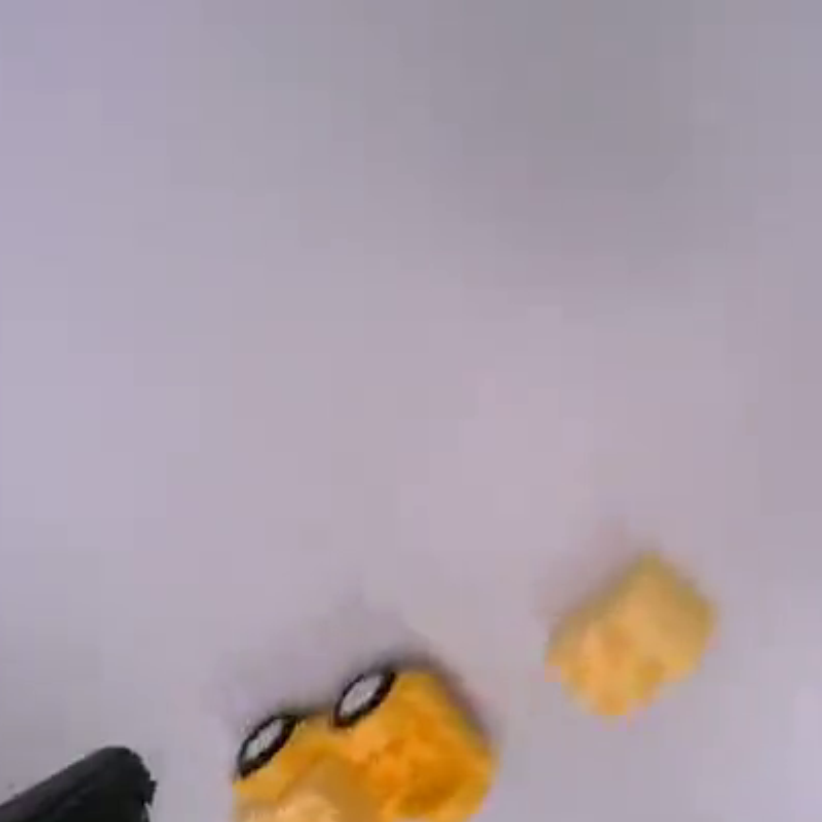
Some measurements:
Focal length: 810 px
the paler yellow block at (640, 638) span across: 1.4 inches.
the paler yellow block at (640, 638) estimated length: 2.0 inches.
